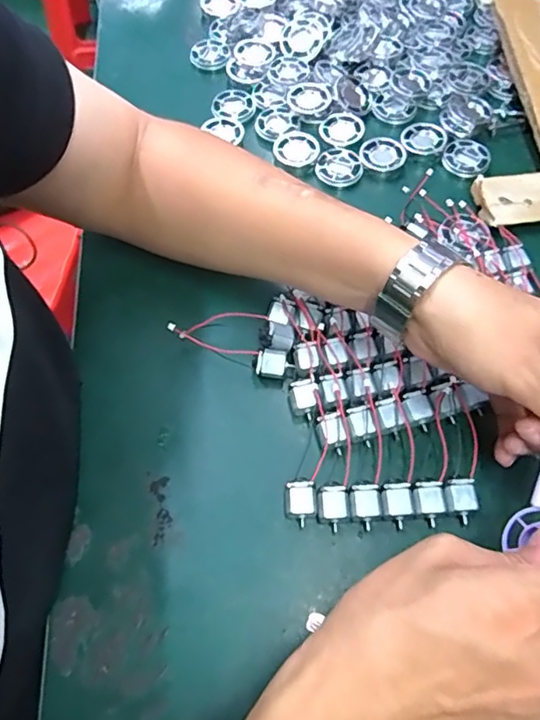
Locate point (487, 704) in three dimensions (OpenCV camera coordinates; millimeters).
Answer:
(86, 136, 227)

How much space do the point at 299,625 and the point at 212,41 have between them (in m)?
0.537

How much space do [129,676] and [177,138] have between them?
1.091 ft

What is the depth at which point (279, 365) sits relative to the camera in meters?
0.397

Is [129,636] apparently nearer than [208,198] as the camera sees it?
Yes

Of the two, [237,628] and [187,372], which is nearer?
[237,628]

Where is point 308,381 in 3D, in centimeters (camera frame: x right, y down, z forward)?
(2.6, 1.4, 38.9)

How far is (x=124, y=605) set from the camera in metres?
0.341

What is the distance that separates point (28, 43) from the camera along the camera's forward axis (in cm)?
30.1

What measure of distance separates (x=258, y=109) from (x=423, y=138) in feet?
0.496

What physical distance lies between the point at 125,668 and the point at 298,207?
0.287m

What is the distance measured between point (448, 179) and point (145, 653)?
16.83 inches

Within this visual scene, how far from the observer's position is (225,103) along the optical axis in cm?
52.9

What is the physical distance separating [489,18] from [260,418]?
485mm

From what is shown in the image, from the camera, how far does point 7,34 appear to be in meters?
0.291

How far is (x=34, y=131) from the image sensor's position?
0.313m

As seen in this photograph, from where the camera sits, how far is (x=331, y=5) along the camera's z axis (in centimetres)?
56.9

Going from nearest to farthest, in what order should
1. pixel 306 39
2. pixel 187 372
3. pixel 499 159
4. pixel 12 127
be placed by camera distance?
pixel 12 127, pixel 187 372, pixel 499 159, pixel 306 39

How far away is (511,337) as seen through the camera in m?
0.284

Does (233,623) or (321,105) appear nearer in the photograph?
(233,623)

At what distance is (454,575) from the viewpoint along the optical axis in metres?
0.243

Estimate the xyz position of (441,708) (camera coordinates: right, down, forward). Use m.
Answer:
(0.069, 0.140, 0.231)

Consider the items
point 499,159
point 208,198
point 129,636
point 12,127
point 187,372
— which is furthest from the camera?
point 499,159
